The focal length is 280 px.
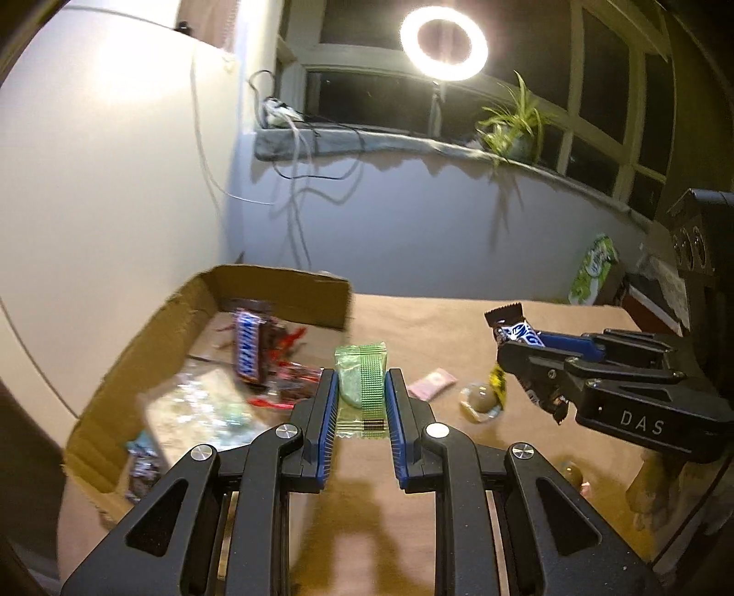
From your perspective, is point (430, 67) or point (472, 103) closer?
point (430, 67)

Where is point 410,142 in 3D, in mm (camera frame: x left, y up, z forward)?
(-115, 387, 588)

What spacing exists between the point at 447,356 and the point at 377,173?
20.31 inches

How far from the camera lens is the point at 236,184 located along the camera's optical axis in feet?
1.97

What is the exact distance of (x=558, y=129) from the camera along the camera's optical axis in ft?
3.80

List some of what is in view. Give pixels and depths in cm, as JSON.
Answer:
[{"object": "tan tablecloth", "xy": [440, 330], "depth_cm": 32.3}, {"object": "yellow packet", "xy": [498, 386], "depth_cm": 24.0}, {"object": "green bag", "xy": [594, 270], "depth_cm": 73.2}, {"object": "open cardboard box", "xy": [280, 287], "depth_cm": 28.9}, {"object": "pink packet", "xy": [432, 383], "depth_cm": 25.3}, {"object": "green wrapped snack", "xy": [360, 388], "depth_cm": 12.1}]

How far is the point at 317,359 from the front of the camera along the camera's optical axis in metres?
0.27

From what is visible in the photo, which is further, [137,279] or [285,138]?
[285,138]

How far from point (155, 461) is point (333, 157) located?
664 mm

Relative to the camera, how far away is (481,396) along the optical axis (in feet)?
0.77

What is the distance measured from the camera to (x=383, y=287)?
0.82 meters

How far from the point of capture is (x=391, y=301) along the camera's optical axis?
359 mm

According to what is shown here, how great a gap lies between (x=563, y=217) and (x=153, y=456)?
105.3cm

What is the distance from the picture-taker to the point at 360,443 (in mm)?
203

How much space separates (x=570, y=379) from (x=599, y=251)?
958 mm

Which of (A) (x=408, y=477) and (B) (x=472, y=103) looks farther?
(B) (x=472, y=103)

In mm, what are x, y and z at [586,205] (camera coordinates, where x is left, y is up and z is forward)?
(-750, 333, 680)

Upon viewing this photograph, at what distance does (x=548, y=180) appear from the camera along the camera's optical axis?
64.4cm
